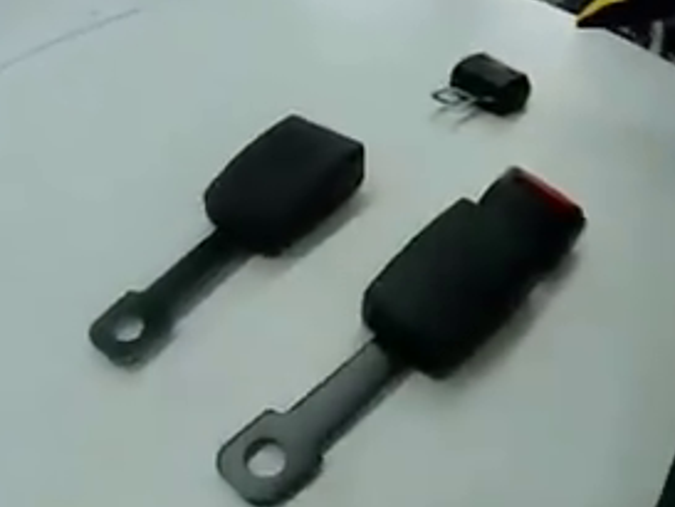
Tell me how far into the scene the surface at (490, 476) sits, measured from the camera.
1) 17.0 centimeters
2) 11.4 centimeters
1

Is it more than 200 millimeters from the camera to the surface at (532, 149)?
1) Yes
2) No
1

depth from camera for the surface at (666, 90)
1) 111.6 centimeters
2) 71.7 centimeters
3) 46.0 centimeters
3

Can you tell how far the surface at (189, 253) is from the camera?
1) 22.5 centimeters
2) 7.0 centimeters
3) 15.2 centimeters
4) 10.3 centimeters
1

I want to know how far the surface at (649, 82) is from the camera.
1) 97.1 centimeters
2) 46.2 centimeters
2

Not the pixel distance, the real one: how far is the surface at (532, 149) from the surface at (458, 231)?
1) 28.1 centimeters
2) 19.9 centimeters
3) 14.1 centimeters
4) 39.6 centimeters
3

